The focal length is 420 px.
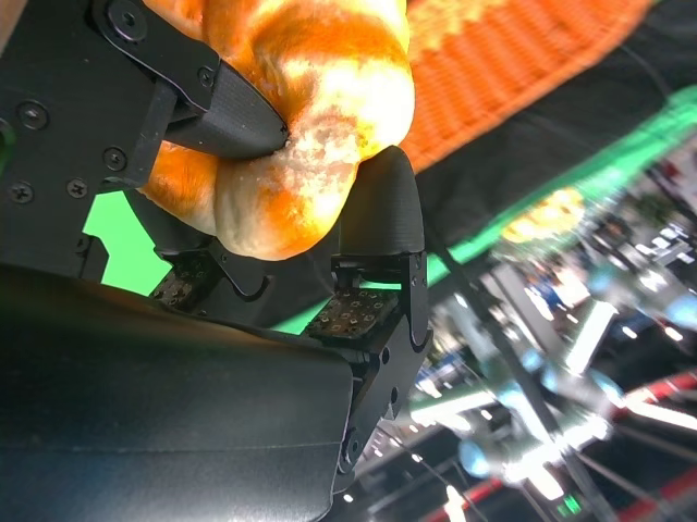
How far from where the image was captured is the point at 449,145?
377 mm

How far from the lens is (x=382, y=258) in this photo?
0.384 feet

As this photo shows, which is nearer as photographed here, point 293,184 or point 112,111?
point 112,111

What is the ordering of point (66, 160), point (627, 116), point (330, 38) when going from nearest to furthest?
point (66, 160)
point (330, 38)
point (627, 116)

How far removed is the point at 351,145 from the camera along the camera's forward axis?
105 millimetres

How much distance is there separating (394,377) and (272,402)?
48 mm

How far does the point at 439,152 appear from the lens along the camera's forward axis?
0.378 m

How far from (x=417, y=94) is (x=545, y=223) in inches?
26.83

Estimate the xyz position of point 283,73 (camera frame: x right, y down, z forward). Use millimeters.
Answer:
(-16, -43, 98)

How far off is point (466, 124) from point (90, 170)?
36.2cm

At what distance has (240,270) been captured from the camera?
12.6 centimetres

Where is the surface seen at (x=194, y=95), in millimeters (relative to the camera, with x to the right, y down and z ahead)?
(-27, -28, 72)

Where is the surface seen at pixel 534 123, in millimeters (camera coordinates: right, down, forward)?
(364, -276, 847)

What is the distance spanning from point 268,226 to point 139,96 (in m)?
0.043

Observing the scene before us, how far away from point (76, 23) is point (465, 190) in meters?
0.846

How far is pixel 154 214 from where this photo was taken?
12.3 centimetres

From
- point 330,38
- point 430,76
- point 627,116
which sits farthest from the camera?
point 627,116

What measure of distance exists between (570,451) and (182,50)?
3.239 ft

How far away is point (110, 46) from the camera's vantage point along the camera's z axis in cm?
6.1

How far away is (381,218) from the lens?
0.379ft

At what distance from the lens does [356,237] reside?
0.119 meters

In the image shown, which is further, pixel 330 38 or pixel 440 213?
pixel 440 213

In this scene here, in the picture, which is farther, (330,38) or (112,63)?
(330,38)
